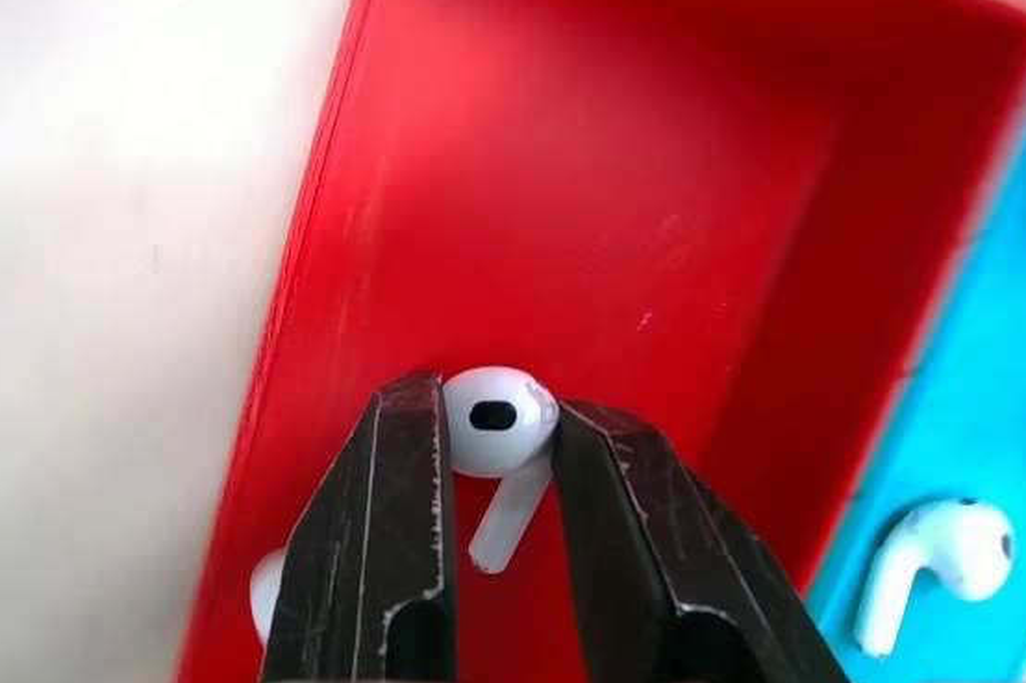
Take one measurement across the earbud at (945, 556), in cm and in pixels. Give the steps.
True size ≈ 2.5 cm
Opposite edges: (861, 604), (1008, 521)
Size in the image = √((1008 − 861)² + (604 − 521)²) = 169 px
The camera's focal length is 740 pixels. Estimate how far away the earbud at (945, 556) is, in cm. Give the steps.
Distance from the camera = focal length × true size / size in the image = 740 × 2.5 / 169 = 10.9 cm
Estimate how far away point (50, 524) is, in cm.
10.7
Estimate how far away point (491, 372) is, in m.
0.094
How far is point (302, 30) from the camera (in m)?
0.098
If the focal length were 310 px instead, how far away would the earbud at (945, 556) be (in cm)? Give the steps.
Distance from the camera = focal length × true size / size in the image = 310 × 2.5 / 169 = 4.6 cm
